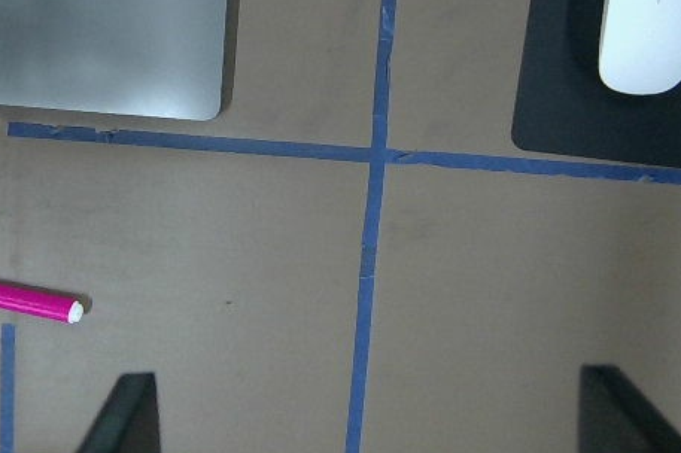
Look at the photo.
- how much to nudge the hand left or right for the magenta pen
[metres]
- left by 0.217 metres
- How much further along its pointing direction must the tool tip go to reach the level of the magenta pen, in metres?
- 0.304 metres
